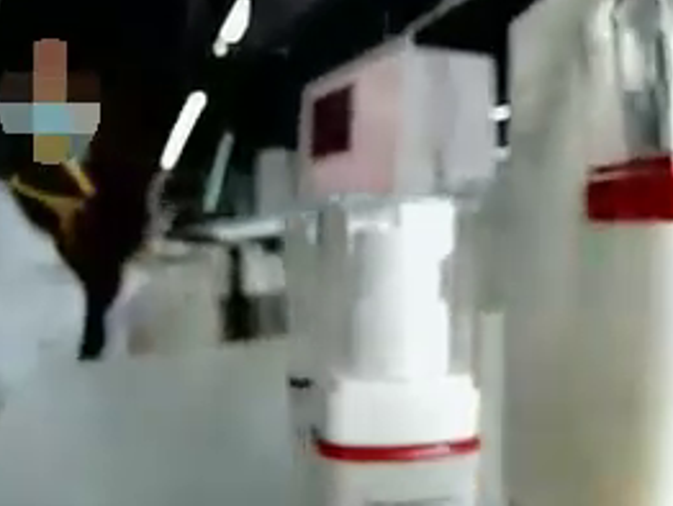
In camera coordinates, the bigger white bottle @ [661, 404] has a depth of 82 millimeters.
As far as I can tell, the small white pump bottle @ [396, 491] is 82 millimeters from the camera.
In camera coordinates, pixel [425, 473] has a depth of 82 millimeters.
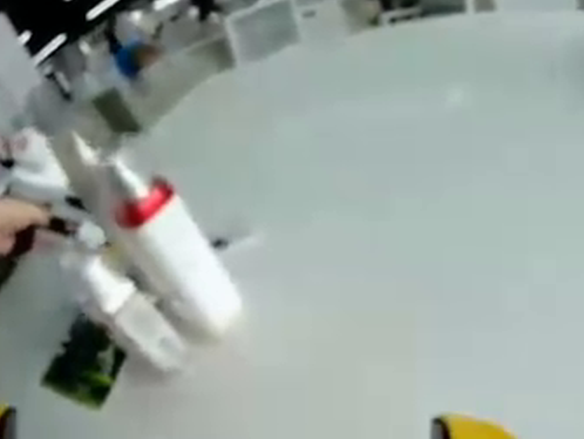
In camera coordinates, pixel [452, 337] has a depth of 211 millimeters.
As far as I can tell, the green sachet @ [89, 361] is 290 millimeters from the camera.
In camera coordinates, pixel [171, 182] has a depth of 553 millimeters.
